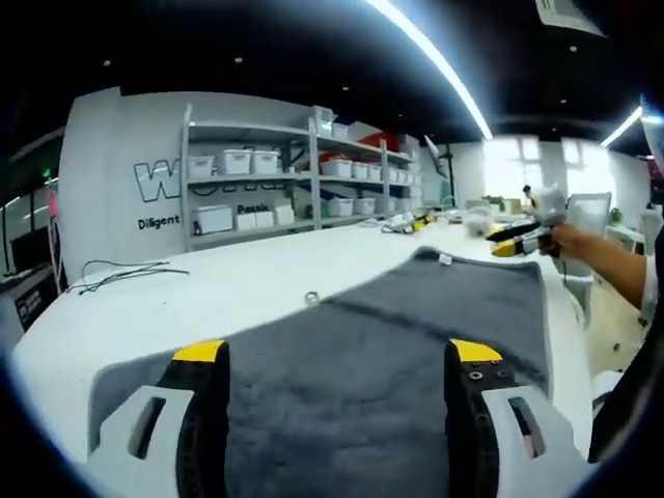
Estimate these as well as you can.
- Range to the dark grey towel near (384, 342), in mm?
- ~229 millimeters
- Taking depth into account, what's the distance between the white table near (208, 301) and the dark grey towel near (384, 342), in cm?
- ~32 centimeters
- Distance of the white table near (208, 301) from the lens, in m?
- ~0.35 meters
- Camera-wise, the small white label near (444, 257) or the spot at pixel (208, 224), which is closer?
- The small white label near (444, 257)
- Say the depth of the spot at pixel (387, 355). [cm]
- ~21 centimeters
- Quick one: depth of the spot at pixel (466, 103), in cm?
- ~259 centimeters
